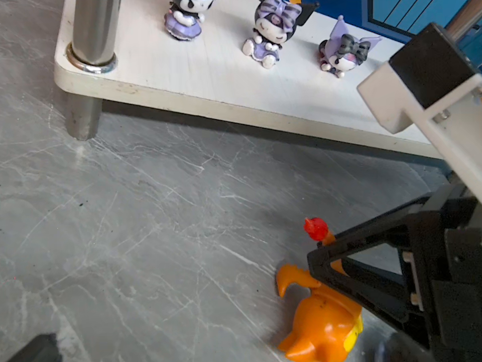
Operator: Which way to the glossy orange spiky creature from the tool tip, left or right?
A: left
B: right
Robot: B: right
Operator: Going 5.7 inches along the direction the fingers point: short of the glossy orange spiky creature still?
A: Yes
B: No
Robot: B: No
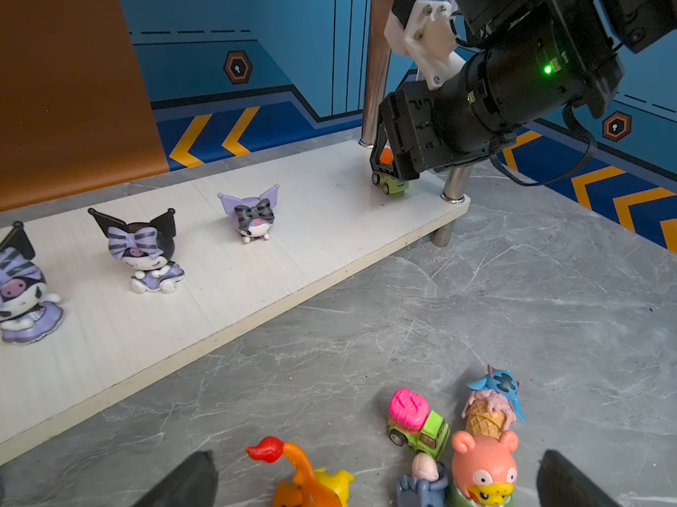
Operator: Which way to the cone from the tool tip, left or right?
A: left
B: right
Robot: B: right
Operator: Going 2 inches along the direction the fingers point: short of the cone still?
A: Yes
B: No
Robot: A: Yes
